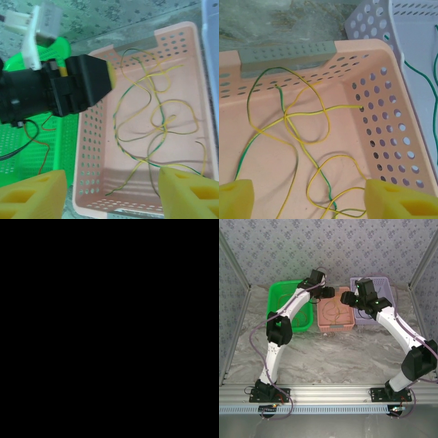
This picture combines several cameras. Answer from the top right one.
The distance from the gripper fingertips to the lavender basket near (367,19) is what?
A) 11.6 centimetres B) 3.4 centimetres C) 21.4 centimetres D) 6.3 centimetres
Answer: C
